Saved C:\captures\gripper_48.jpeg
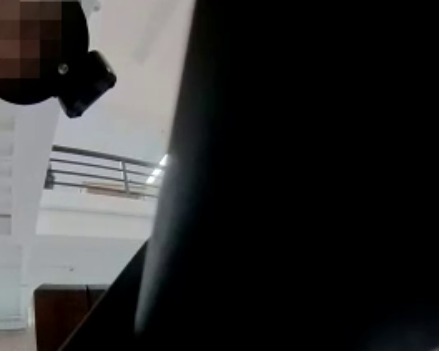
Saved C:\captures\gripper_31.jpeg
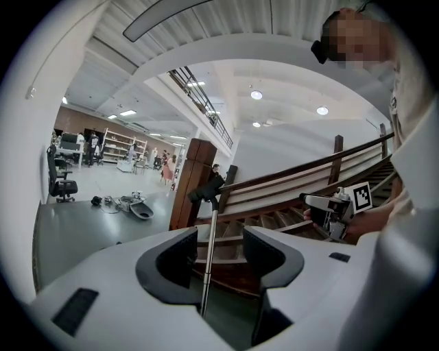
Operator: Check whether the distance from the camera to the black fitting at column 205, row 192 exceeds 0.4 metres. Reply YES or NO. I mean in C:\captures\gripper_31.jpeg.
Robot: YES
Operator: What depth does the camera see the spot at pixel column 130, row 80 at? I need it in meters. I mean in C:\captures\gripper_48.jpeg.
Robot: 3.97 metres
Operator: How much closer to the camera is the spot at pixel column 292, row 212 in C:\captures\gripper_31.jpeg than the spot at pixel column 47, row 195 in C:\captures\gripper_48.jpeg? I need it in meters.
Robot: 0.70 metres
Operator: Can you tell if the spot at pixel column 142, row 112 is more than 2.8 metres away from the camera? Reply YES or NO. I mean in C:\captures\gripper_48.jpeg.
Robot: YES
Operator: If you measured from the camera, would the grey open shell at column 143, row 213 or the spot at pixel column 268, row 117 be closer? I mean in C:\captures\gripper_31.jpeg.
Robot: The grey open shell at column 143, row 213
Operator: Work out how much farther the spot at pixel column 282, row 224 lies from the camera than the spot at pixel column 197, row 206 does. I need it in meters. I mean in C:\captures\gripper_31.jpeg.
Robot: 0.42 metres
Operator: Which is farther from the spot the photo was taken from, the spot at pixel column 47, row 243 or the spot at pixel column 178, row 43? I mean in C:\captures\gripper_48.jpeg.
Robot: The spot at pixel column 178, row 43
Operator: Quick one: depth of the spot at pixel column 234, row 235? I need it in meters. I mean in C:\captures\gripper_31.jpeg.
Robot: 1.37 metres
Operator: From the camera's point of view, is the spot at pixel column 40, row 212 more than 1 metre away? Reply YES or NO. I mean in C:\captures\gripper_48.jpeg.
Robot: YES
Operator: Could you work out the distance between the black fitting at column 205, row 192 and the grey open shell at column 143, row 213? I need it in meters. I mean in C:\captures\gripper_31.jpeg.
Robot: 1.64 metres
